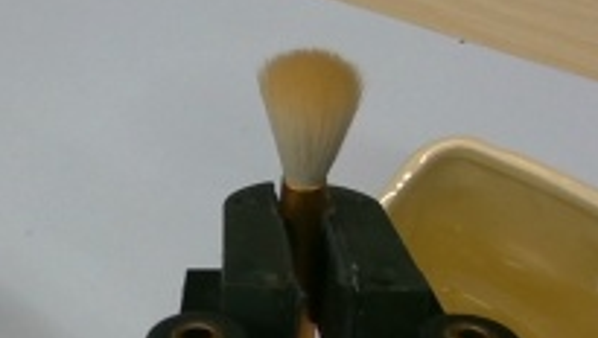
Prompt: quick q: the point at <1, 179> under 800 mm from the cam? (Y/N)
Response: Y

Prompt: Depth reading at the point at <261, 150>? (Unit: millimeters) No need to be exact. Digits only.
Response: 359

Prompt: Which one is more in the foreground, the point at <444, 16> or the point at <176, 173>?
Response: point at <176, 173>

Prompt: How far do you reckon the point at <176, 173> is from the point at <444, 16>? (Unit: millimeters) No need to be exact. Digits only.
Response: 201

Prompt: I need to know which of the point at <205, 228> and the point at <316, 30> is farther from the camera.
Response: point at <316, 30>

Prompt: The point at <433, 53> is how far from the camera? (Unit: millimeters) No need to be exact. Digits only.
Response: 378

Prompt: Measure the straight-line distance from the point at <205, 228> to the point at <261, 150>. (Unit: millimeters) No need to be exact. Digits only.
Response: 56

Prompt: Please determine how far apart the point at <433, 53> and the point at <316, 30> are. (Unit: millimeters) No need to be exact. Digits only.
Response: 74

